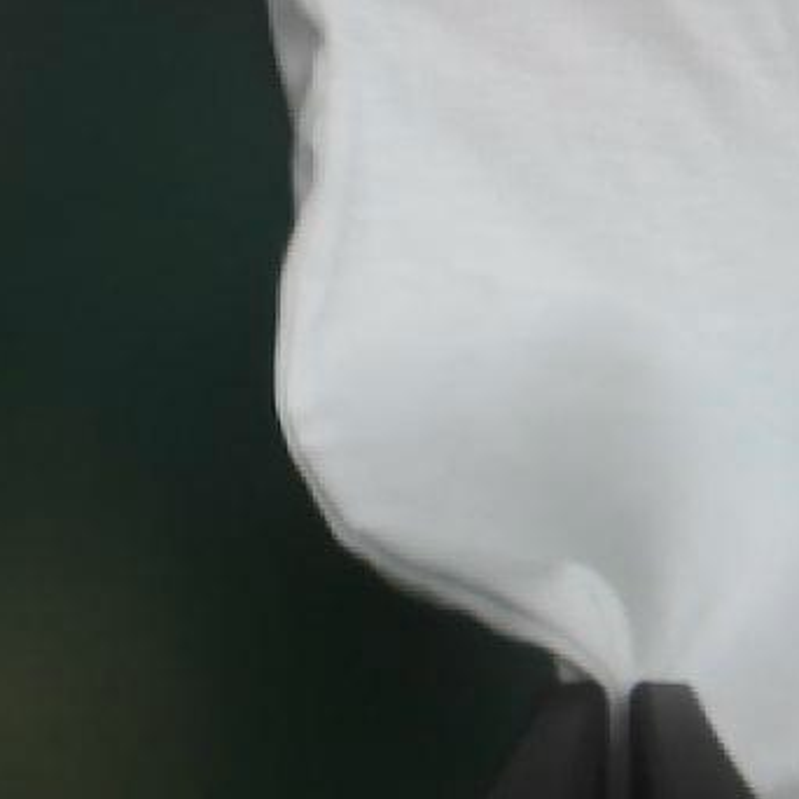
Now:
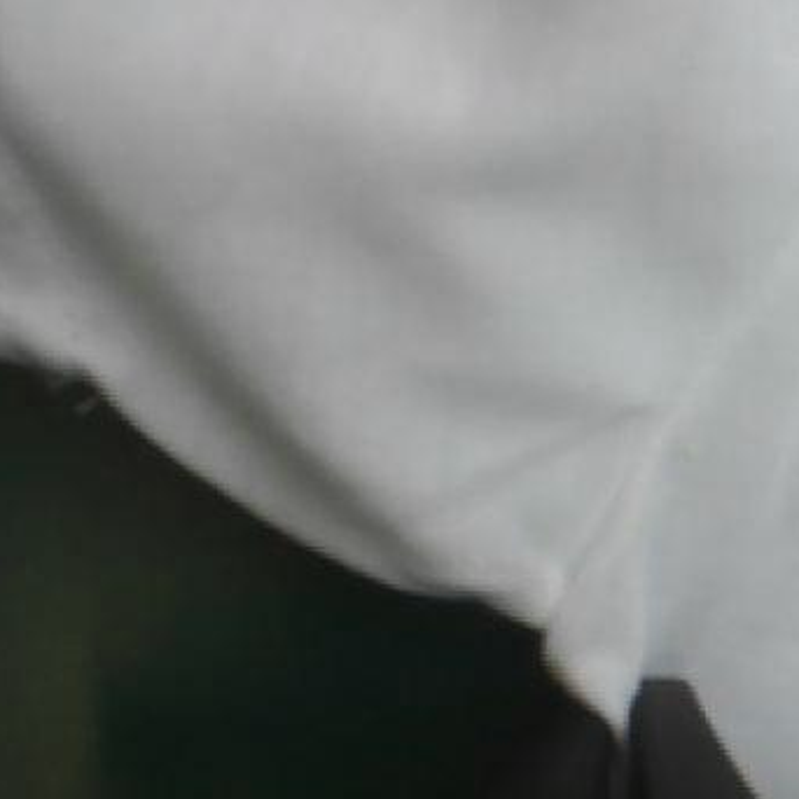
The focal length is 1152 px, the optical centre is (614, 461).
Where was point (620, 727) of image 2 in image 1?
on the gripper
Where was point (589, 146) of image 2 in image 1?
out of view
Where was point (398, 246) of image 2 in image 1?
out of view
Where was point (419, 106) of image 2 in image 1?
out of view
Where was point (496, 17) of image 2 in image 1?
out of view
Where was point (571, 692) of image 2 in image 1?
on the gripper
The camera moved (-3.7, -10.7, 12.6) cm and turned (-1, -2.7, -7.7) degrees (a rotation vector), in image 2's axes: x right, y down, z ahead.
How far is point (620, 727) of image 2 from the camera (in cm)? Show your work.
Match in image 1: it moves with the camera, so can't triangulate
Estimated depth ~ 10.5 cm
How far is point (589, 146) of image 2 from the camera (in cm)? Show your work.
Match in image 1: out of view, so can't triangulate
Estimated depth ~ 12.2 cm
